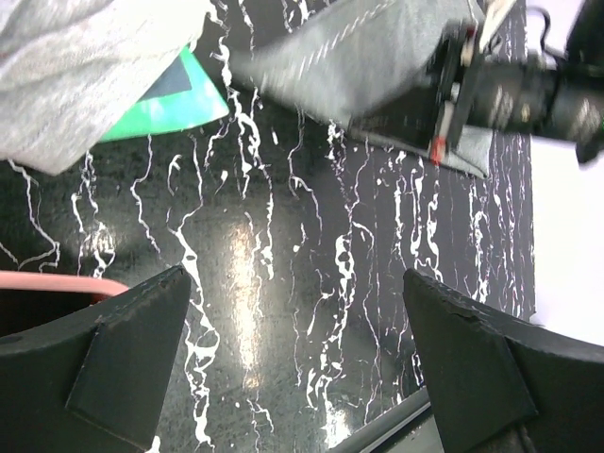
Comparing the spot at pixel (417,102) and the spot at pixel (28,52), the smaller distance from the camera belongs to the spot at pixel (28,52).
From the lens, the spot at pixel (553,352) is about 6.9 cm away.
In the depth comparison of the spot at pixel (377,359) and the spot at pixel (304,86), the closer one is the spot at pixel (304,86).
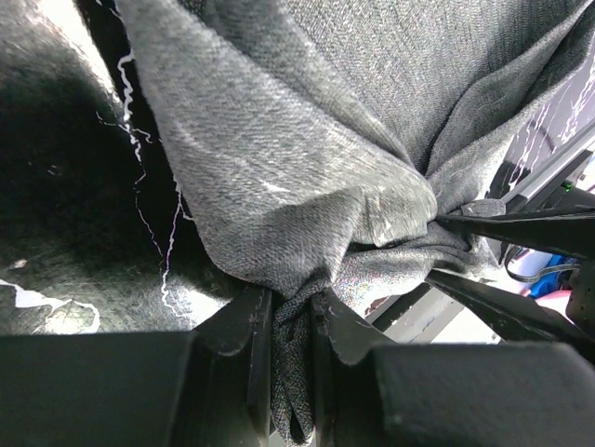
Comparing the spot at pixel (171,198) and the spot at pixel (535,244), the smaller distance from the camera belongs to the spot at pixel (171,198).
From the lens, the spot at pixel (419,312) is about 32.8 cm away.
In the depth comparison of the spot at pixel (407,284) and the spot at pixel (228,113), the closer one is the spot at pixel (228,113).
